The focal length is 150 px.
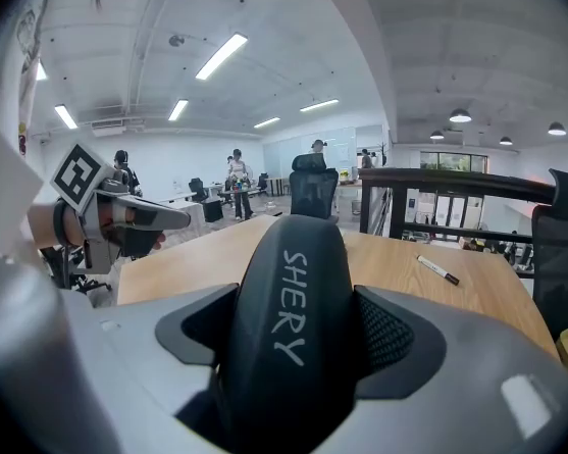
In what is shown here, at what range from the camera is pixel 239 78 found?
2.703 meters

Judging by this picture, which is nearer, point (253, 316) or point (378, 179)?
point (253, 316)

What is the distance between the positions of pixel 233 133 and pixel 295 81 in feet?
9.958

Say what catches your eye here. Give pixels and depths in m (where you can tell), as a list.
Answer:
- wooden table (201, 260): 0.516 m
- dark railing (451, 184)
- black office chair (313, 192): 1.416 m
- marker pen (435, 270): 0.296 m

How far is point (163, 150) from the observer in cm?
377.9

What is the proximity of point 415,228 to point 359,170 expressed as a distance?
0.350 metres

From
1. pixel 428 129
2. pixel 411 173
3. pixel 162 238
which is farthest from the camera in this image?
pixel 428 129

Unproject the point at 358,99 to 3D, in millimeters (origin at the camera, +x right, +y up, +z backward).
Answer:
(2061, 3581, -3151)

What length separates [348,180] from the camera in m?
2.098

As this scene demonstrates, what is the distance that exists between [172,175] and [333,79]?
18.136 ft

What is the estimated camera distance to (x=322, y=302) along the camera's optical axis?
0.249ft

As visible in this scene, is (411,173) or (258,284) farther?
(411,173)

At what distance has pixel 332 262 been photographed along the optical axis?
95 mm

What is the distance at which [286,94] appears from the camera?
3610 mm

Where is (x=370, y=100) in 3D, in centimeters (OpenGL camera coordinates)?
(238.4, 350.9, -302.6)

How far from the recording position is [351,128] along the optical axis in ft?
12.736

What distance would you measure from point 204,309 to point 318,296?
2.38 inches

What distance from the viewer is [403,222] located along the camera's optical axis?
1.786 feet
